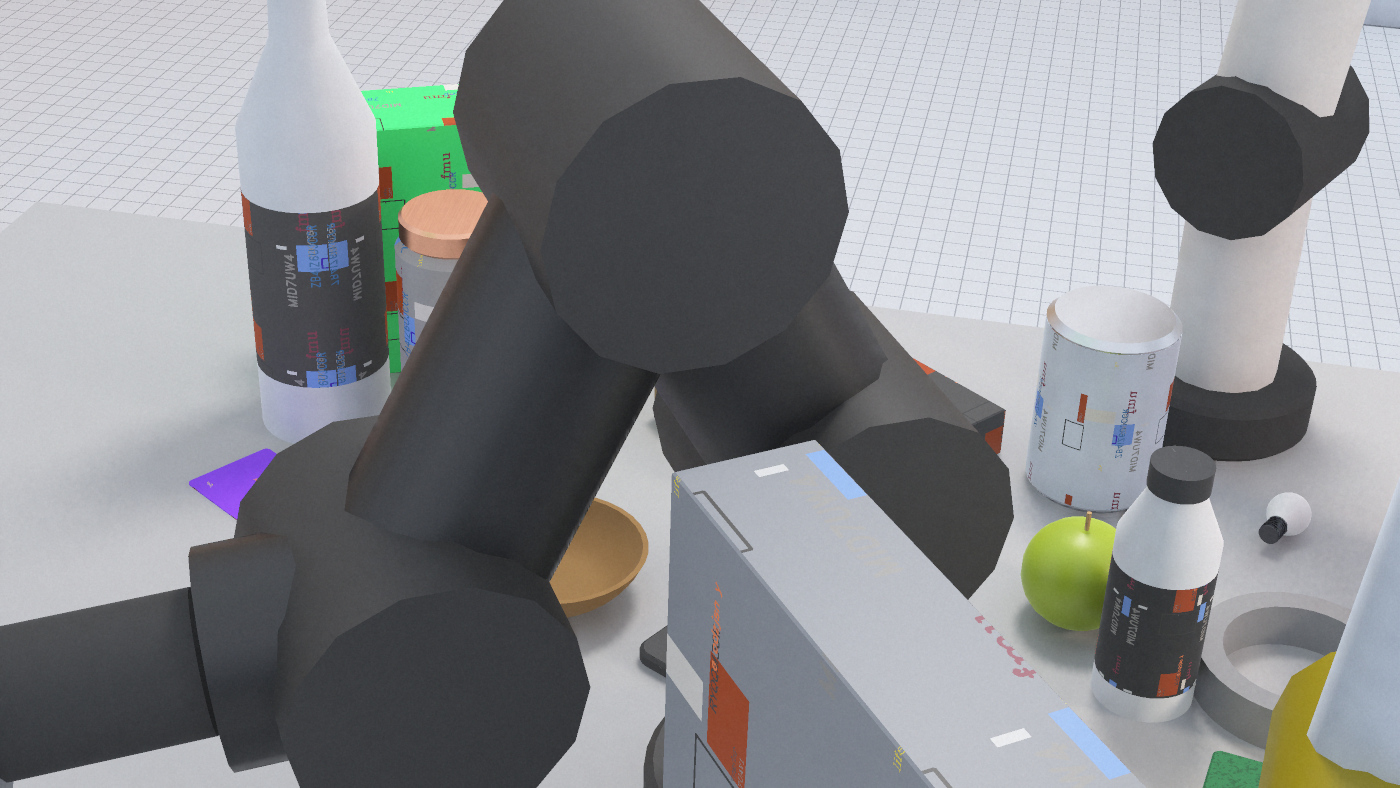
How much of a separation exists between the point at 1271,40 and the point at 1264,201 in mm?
87

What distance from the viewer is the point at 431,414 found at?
0.689 meters

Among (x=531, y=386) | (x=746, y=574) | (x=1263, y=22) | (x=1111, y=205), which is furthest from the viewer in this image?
(x=1111, y=205)

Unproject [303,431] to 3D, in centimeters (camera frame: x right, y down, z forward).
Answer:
(-22.9, 2.2, 115.4)

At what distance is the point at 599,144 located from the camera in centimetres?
63.1

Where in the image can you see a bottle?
(1159, 591)

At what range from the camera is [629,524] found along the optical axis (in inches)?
41.57

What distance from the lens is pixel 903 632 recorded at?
54.3cm

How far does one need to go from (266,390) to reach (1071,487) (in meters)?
0.463

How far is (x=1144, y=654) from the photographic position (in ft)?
3.121

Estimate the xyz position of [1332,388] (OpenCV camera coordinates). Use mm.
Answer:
(397, -3, 1253)

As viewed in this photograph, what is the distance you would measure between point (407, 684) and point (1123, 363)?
52.2cm

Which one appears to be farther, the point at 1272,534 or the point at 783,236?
the point at 1272,534

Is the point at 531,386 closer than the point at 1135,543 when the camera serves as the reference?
Yes

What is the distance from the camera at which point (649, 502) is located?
3.676ft

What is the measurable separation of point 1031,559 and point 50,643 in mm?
509

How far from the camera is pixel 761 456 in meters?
0.617

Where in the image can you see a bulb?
(1285, 517)

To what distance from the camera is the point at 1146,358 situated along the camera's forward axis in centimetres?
107.1
